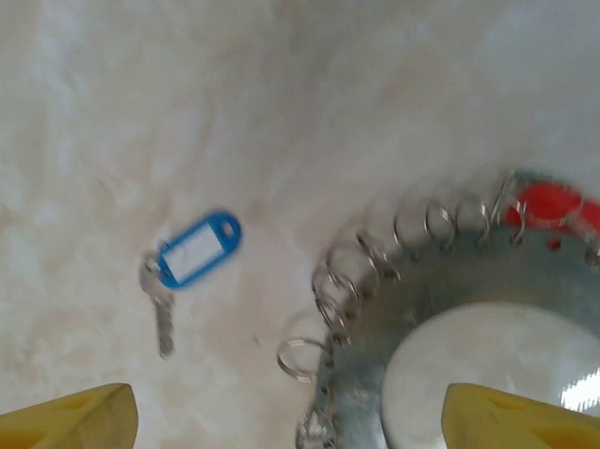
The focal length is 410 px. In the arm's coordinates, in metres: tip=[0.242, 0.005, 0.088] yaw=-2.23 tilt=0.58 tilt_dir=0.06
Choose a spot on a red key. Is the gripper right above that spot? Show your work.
Red key: pixel (555, 204)
Going straight down, the gripper lands at: (363, 332)
Gap right in the picture ≈ 0.065 m
Gap up in the picture ≈ 0.049 m
Picture right, in the arm's axes = (cos(yaw), sin(yaw)) = (cos(-2.23), sin(-2.23)) = (-0.612, -0.790)
Picture up, in the arm's axes = (-sin(yaw), cos(yaw)) = (0.790, -0.612)
Move = gap right × picture right + gap up × picture up = 0.065 × (-0.612, -0.790) + 0.049 × (0.790, -0.612) = (-0.001, -0.081) m
New position = tip + move = (0.242, 0.005) + (-0.001, -0.081) = (0.241, -0.076) m
Length of the move = √((-0.001)² + (-0.081)²) = 0.081 m
Lined up (within 0.02 m)? 0.081 ≥ 0.02, so no
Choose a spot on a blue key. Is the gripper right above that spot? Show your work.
Blue key: pixel (196, 249)
Going straight down, the gripper lands at: (363, 332)
Gap right in the picture ≈ -0.079 m
Gap up in the picture ≈ 0.034 m
Picture right, in the arm's axes = (cos(yaw), sin(yaw)) = (cos(-2.23), sin(-2.23)) = (-0.612, -0.790)
Picture up, in the arm's axes = (-sin(yaw), cos(yaw)) = (0.790, -0.612)
Move = gap right × picture right + gap up × picture up = -0.079 × (-0.612, -0.790) + 0.034 × (0.790, -0.612) = (0.075, 0.042) m
New position = tip + move = (0.242, 0.005) + (0.075, 0.042) = (0.317, 0.047) m
Length of the move = √(0.075² + 0.042²) = 0.086 m
Lined up (within 0.02 m)? 0.086 ≥ 0.02, so no
